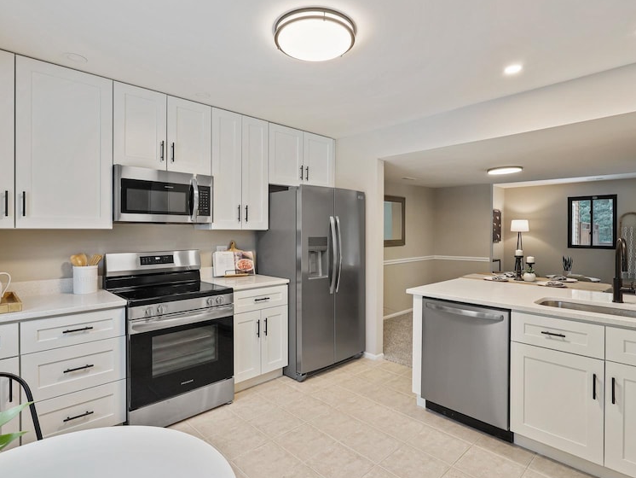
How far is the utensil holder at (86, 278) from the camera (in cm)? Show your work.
Edges: (85, 265), (85, 294)
True size: about 20.8 cm
Size in the image = 294 - 265 = 29 px
Focal length: about 370 px
Distance from the camera = focal length * true size / size in the image = 370 * 20.8 / 29 = 265.4 cm
